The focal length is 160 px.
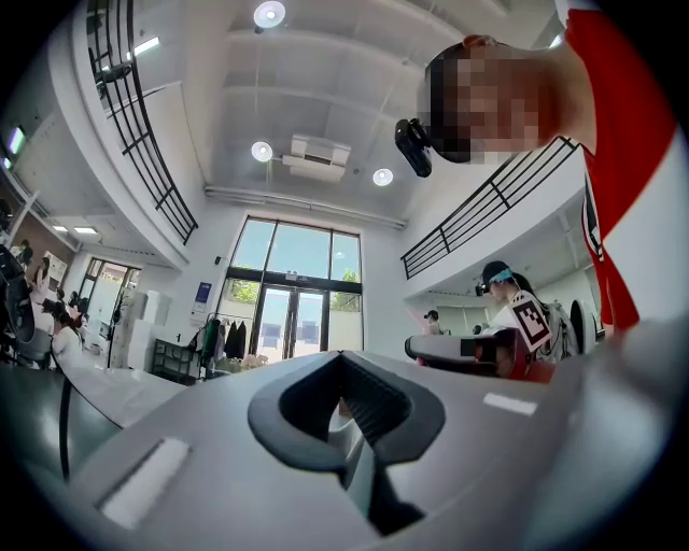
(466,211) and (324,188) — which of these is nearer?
(466,211)

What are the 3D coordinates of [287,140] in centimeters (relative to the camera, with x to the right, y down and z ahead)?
(-147.1, -354.0, 347.8)

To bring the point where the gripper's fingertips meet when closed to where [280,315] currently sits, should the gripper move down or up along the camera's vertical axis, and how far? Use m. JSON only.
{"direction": "down", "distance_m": 0.905}

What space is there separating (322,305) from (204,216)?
403.7 cm

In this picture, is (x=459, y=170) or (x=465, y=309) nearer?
(x=459, y=170)

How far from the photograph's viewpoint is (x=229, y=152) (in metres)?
3.41

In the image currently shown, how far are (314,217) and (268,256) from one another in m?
1.72

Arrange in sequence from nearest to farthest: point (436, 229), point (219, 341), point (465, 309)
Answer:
point (219, 341) < point (436, 229) < point (465, 309)

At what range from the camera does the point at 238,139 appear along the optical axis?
10.371 ft

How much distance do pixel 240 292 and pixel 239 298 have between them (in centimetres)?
15.5

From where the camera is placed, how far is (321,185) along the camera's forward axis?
4.72m

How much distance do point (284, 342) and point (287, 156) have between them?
4339mm

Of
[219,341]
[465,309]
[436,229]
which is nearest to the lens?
[219,341]

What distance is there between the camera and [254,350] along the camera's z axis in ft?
9.74

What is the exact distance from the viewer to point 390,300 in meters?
4.18

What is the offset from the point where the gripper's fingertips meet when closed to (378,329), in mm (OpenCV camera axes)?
(835, 1312, 3644)

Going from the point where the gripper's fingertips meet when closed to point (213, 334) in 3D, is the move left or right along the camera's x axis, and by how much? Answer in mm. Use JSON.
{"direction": "left", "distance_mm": 2386}

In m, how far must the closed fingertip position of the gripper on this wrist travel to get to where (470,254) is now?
3.62

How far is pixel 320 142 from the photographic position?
3.11 metres

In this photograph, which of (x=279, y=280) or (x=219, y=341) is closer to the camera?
(x=219, y=341)

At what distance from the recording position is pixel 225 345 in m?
2.63

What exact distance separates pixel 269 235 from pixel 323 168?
2297 millimetres

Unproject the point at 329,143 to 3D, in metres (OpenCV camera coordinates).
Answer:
(-0.310, -2.992, 3.147)

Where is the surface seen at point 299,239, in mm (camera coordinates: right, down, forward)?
(-1238, -968, 4472)

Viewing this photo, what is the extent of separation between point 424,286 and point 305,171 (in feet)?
13.80

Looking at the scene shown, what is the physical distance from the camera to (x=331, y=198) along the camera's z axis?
4823mm

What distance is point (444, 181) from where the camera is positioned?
352.9 centimetres
